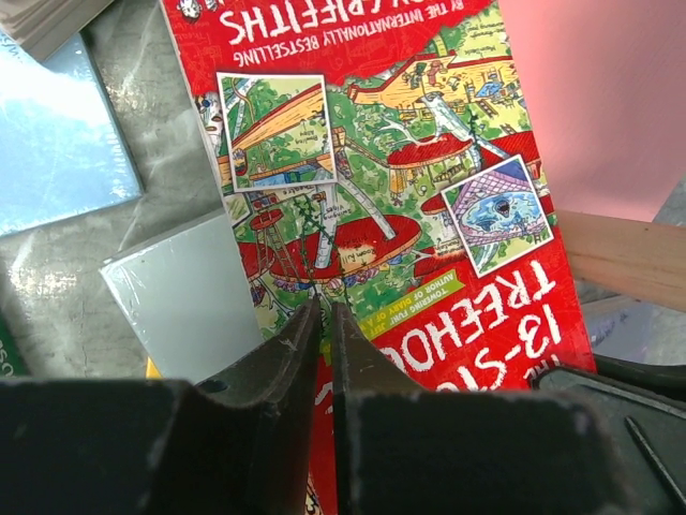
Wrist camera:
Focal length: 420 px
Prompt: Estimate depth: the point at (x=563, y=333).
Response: approximately 0.175 m

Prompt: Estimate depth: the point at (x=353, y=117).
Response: approximately 0.152 m

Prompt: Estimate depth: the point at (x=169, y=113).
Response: approximately 0.170 m

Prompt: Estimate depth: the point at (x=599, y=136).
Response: approximately 0.235 m

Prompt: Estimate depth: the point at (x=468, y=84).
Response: approximately 0.165 m

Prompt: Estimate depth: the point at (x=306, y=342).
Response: approximately 0.112 m

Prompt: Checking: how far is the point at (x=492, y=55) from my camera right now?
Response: approximately 0.168 m

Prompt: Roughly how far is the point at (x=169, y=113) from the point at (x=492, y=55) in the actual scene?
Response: approximately 0.133 m

